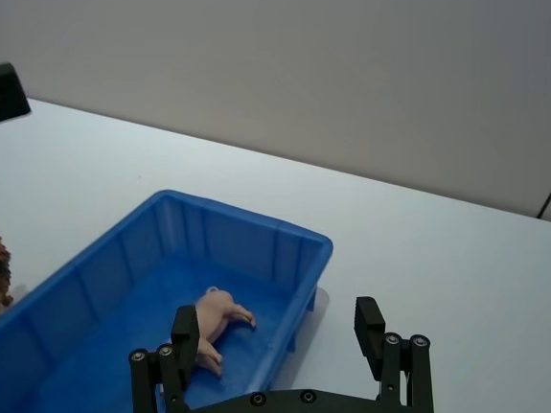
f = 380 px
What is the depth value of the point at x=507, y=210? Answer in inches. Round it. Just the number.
19

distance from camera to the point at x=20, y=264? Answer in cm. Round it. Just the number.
38

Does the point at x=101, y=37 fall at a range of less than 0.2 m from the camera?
nope

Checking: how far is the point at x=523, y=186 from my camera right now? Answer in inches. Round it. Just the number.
18

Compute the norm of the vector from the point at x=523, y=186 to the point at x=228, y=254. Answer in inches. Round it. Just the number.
14

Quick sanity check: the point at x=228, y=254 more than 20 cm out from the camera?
yep

